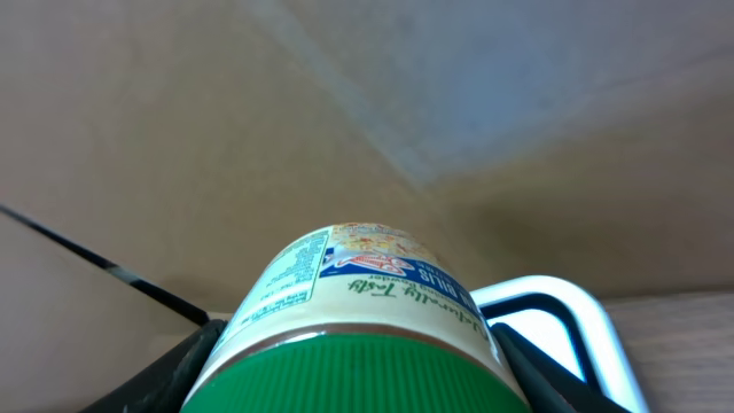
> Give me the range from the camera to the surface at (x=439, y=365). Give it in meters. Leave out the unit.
0.063
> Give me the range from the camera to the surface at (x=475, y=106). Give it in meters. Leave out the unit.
0.149
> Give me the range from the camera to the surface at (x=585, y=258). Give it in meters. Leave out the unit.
0.193
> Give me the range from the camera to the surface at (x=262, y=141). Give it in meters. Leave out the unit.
0.206
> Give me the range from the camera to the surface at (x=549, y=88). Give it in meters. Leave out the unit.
0.134
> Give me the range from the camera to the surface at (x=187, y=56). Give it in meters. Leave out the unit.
0.176
